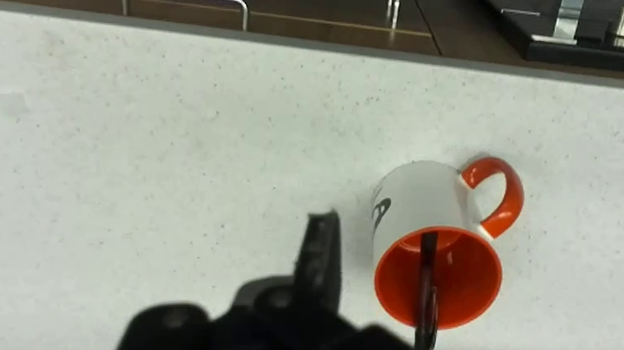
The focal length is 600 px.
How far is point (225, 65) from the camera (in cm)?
42.8
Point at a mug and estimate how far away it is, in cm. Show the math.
Location: (423, 204)
Opposite edges: (446, 165), (450, 327)
Size in the image = √((450 − 446)² + (327 − 165)²) = 162 px
Actual size ≈ 11.6 cm
Distance from the camera = focal length × actual size / size in the image = 600 × 11.6 / 162 = 43.0 cm
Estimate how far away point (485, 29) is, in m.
0.663
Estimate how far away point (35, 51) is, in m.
0.421
